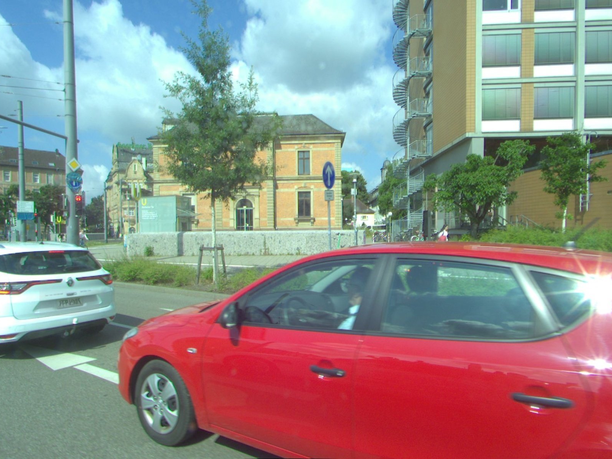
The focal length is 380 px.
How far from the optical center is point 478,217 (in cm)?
2563

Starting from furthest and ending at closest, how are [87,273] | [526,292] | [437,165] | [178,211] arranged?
[437,165] → [178,211] → [87,273] → [526,292]

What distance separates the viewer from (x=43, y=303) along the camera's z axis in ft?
15.0

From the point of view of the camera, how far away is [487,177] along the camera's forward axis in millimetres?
22924

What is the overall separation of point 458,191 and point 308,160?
21.6 meters

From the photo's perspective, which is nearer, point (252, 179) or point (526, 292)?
point (526, 292)

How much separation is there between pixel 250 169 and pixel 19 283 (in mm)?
5928

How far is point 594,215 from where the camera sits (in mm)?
21166

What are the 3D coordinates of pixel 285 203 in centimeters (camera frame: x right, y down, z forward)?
(-219, -264, 3927)

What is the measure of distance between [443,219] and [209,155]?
26.6 metres

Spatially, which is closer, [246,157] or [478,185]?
[246,157]

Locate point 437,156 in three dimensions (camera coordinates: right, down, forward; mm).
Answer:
(11584, -6167, 33807)

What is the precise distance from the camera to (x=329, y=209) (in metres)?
39.2

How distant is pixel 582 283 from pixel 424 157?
36130 mm

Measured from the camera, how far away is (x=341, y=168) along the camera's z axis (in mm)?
39080

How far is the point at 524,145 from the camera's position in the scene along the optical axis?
76.6 feet

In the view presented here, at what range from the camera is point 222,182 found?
9869 millimetres

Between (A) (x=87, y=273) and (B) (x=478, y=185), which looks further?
(B) (x=478, y=185)

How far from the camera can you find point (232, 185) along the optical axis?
1046 cm

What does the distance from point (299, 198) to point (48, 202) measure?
62331 mm

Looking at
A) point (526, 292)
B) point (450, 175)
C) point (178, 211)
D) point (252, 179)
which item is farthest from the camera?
point (178, 211)

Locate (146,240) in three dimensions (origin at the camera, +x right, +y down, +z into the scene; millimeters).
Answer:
(-9760, 626, 22489)

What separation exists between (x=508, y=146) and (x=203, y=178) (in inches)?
819
